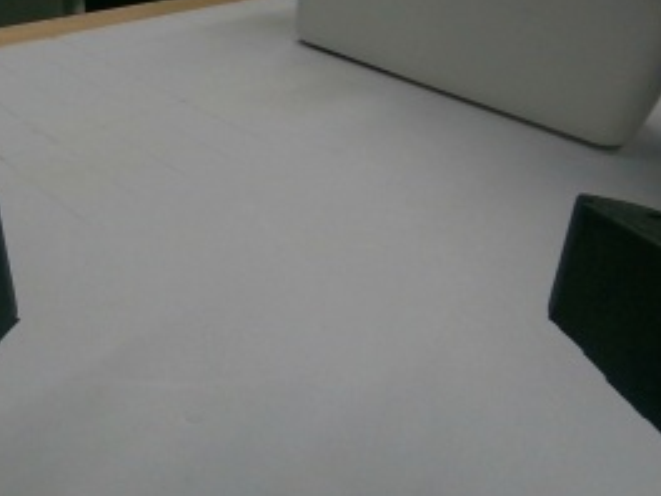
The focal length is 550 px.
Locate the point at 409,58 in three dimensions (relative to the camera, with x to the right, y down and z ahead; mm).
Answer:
(56, -138, 406)

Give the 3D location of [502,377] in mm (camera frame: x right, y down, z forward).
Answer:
(60, 46, 203)

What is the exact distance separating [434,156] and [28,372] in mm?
250

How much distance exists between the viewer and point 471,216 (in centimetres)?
28.6

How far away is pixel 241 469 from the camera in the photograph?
0.15m

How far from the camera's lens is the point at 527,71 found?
36.6cm

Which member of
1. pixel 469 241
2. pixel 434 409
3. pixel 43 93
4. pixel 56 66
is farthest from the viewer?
pixel 56 66

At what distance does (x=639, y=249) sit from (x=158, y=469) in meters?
0.13

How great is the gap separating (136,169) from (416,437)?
187 mm

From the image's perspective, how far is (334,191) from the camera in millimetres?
283

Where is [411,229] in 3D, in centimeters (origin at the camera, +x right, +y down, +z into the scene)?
(3.8, -0.9, 26.7)

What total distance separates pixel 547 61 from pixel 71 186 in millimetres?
293

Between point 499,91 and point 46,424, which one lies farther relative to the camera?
point 499,91

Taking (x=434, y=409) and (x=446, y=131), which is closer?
(x=434, y=409)

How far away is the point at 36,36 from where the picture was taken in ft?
1.38

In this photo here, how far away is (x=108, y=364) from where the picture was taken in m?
0.17

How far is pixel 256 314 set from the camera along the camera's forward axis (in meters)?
0.20

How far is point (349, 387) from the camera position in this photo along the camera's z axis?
0.19 metres

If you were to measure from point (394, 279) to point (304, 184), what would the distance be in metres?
0.08

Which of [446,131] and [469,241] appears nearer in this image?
[469,241]

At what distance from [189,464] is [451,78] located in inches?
12.90

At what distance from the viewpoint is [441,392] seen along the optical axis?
19.2cm

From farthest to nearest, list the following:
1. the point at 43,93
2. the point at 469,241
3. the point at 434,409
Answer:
the point at 43,93 → the point at 469,241 → the point at 434,409
